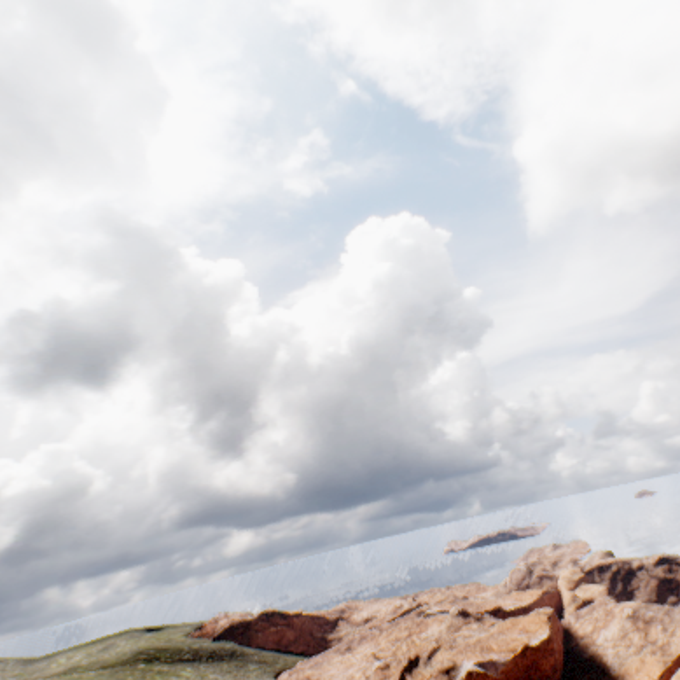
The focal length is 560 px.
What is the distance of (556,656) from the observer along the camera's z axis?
243 ft

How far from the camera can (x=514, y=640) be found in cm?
7491

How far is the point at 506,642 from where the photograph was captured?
75.2 metres

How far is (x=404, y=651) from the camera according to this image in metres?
77.3

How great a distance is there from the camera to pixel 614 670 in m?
74.6

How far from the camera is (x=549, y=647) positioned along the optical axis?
2858 inches

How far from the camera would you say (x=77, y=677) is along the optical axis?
7549cm

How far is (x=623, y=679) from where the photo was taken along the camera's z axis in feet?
234
